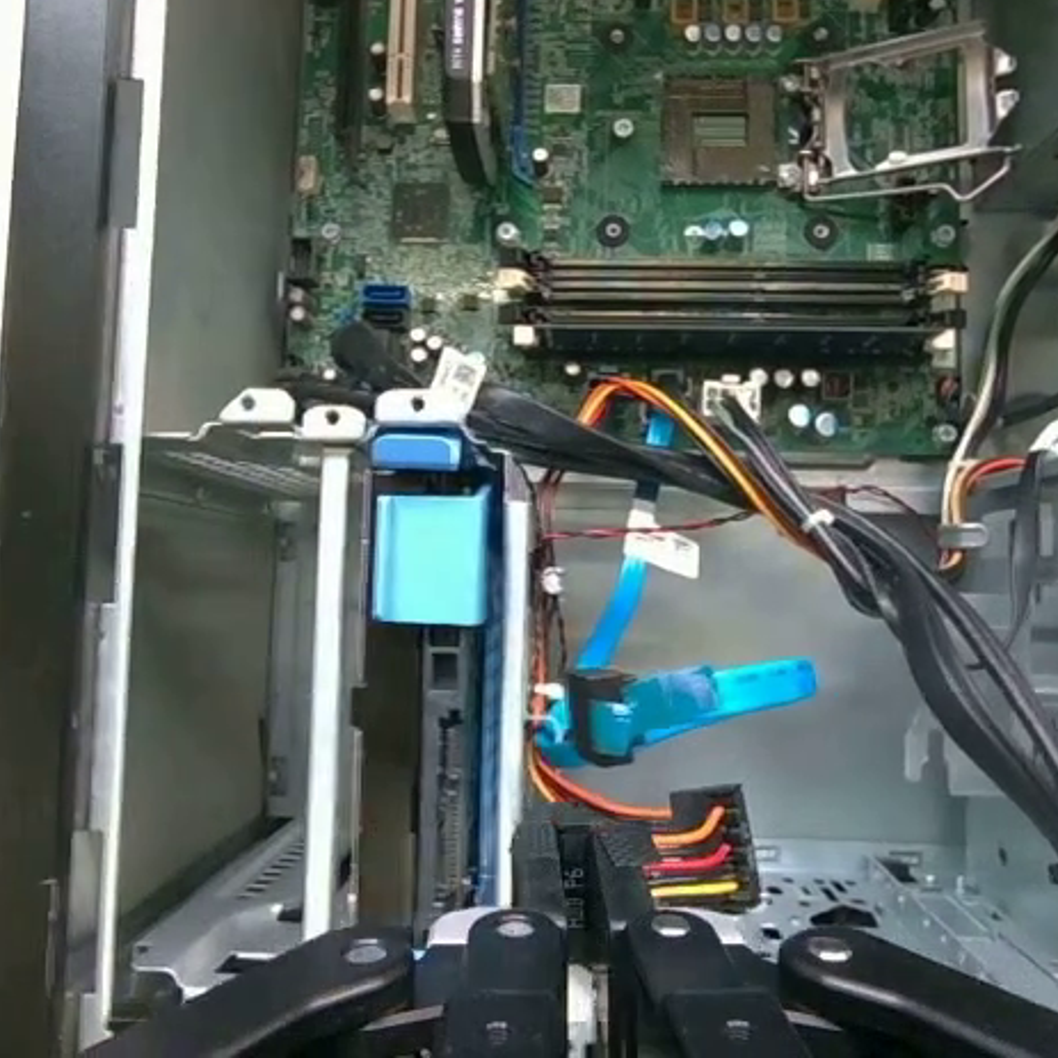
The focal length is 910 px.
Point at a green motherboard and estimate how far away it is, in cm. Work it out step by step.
Position in the image: (647, 126)
Edge pixels: (295, 211), (956, 211)
Size in pixels = 956 - 295 = 661 px
True size ≈ 24.1 cm
Distance = focal length · true size / size in pixels = 910 · 24.1 / 661 = 33.2 cm
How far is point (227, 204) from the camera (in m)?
0.264
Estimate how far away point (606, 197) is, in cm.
33.3
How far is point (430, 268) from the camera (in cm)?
33.4
